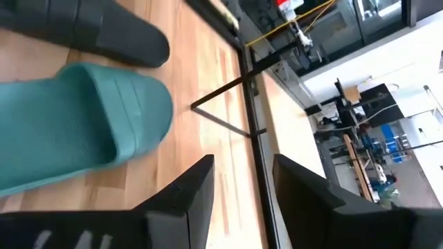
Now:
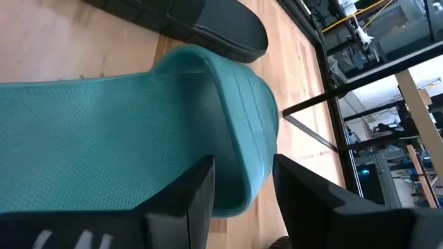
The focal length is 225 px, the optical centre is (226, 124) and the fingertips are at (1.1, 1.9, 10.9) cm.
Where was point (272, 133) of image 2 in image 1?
[162, 119]
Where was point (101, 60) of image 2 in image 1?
[16, 70]
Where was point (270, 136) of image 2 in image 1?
[155, 121]
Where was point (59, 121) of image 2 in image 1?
out of view
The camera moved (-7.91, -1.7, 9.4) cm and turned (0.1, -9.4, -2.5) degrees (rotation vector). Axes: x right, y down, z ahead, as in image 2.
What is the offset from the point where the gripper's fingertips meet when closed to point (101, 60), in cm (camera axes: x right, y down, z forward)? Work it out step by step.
In image 1: (16, 70)
Lens distortion: small, but the shift is too small to rely on once the turn is undone
Estimated depth ≈ 15.1 cm
Right of the camera ≈ -8.5 cm
Down from the camera ≈ -4.4 cm
From the fingertips = (right, down, depth) − fingertips = (-8.5, -4.4, 15.1) − (1.1, 1.9, 10.9) = (-9.6, -6.3, 4.2) cm
Would closing now pinch that exact spot? no
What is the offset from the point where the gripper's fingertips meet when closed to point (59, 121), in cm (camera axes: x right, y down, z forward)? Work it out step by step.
In image 1: out of view, so can't triangulate
Estimated depth ≈ 10.2 cm
Right of the camera = (x − centre x) × depth / focal length = (59 − 226) × 10.2 / 225 = -7.6 cm
Down from the camera = (y − centre y) × depth / focal length = (121 − 124) × 10.2 / 225 = -0.1 cm
From the fingertips = (right, down, depth) − fingertips = (-7.6, -0.1, 10.2) − (1.1, 1.9, 10.9) = (-8.7, -2.0, -0.7) cm
Would closing now pinch that exact spot? no
